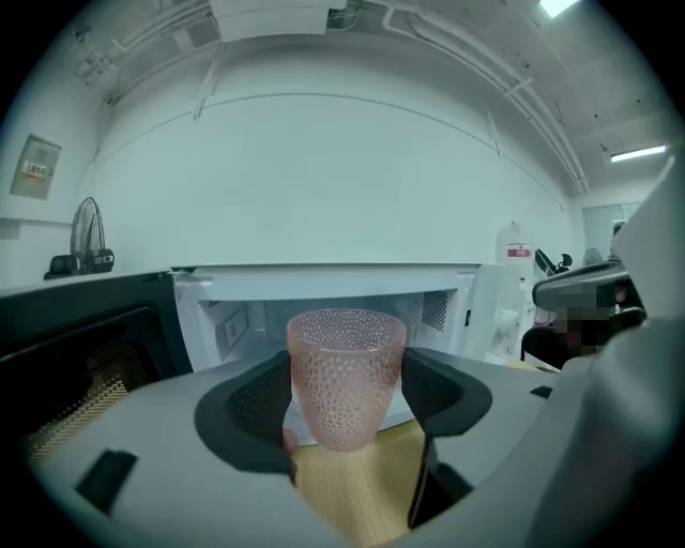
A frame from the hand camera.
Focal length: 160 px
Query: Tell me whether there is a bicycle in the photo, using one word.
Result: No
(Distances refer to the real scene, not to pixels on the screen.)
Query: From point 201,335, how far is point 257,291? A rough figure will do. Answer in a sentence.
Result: Point 257,291 lies at a distance from point 201,335 of about 71 millimeters.
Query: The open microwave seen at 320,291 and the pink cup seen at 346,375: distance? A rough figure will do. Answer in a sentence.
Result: The real-world distance between the open microwave seen at 320,291 and the pink cup seen at 346,375 is approximately 81 millimeters.
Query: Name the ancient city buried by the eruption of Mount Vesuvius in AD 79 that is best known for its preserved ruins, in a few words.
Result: Pompeii
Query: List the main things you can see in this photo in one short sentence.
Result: A gripper, a pink textured cup, an open microwave, a black fan and a box on the wall are in view.
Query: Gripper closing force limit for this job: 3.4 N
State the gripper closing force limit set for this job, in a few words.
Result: 3.4 N
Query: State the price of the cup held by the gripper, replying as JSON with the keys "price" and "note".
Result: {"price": null, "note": "The photo can't show what the cup cost."}
